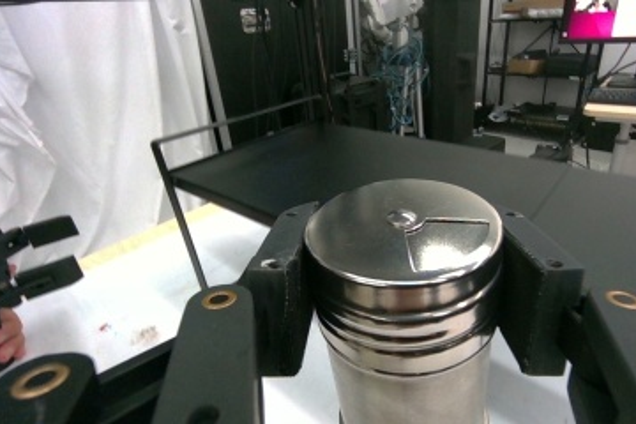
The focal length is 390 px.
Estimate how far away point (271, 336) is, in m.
0.074
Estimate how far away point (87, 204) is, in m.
1.540
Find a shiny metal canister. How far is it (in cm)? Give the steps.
Position in the image: (405, 235)
Edges: (315, 302), (495, 302)
Apparent span = 495 - 315 = 180 px
Physical span ≈ 3.7 cm
Depth = focal length × physical span / apparent span = 390 × 3.7 / 180 = 8.0 cm
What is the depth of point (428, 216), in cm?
8.7
